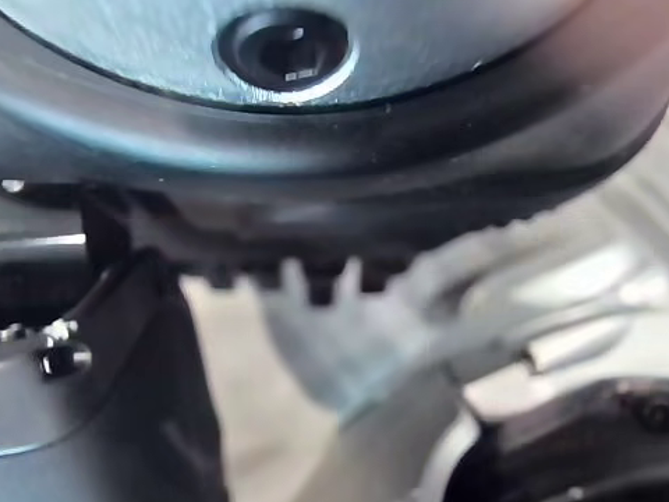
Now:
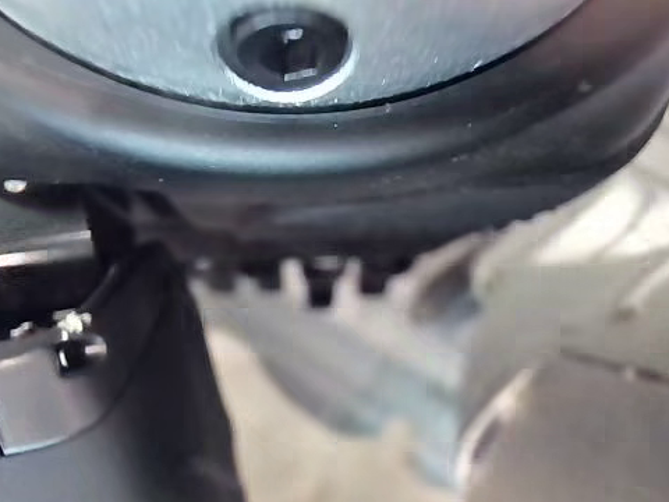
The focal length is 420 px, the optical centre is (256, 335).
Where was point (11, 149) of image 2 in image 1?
on the gripper
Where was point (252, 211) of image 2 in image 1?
on the gripper
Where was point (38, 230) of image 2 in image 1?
moved
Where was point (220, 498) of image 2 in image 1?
on the gripper
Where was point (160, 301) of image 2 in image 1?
on the gripper
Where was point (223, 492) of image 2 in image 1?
on the gripper
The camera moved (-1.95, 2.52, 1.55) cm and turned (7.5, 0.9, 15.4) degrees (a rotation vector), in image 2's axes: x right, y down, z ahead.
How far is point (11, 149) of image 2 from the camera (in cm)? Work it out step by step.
In image 1: it moves with the camera, so can't triangulate
Depth by eye ≈ 5.3 cm
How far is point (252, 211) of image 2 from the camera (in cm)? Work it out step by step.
In image 1: it moves with the camera, so can't triangulate
Depth by eye ≈ 6.4 cm
